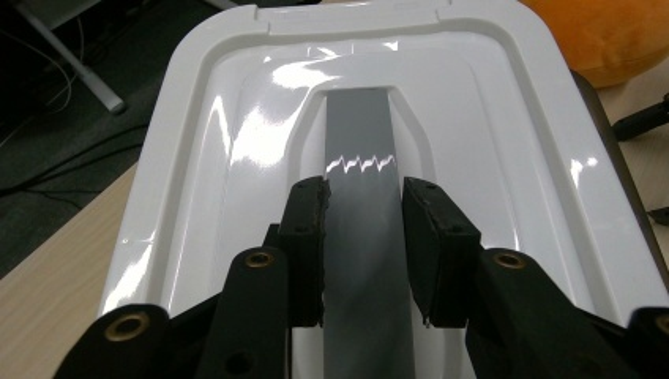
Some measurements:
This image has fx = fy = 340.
Any idea how far the spot at pixel x=114, y=122 is from the spot at pixel x=250, y=40, in m? Roughly is fine. Reply in plain English.
The estimated distance from the spot at pixel x=250, y=40 to the spot at pixel x=114, y=122 is 1.6 m.
dist the spot at pixel x=87, y=51 to the spot at pixel x=196, y=21, in m? Roughly is fine. Reply in plain English.
The actual distance between the spot at pixel x=87, y=51 and the spot at pixel x=196, y=21 is close to 0.6 m.
For this image, determine the depth of the spot at pixel x=196, y=21. (Unit: m) Roughly is fine. Reply in plain English.
From the lens, the spot at pixel x=196, y=21 is about 1.8 m away.
The spot at pixel x=250, y=40 further away than the spot at pixel x=27, y=183?
No.
Along the viewing direction, how far away is the spot at pixel x=87, y=51, in m? Roughly is fine. Reply in plain English.
The spot at pixel x=87, y=51 sits 1.7 m from the camera.
At what distance from the camera does the spot at pixel x=114, y=122 appear, in m? Roughly is fine. Reply in plain English.
The image puts the spot at pixel x=114, y=122 at a depth of 1.5 m.
Does the gap between the lens and the spot at pixel x=340, y=256 exceed 0.2 m?
No.
I need the actual distance from the spot at pixel x=27, y=183 to the spot at pixel x=49, y=297, not the on-screen one. (Unit: m) Roughly is fine. Reply in plain English.
distance from the spot at pixel x=27, y=183 to the spot at pixel x=49, y=297 is roughly 1.4 m
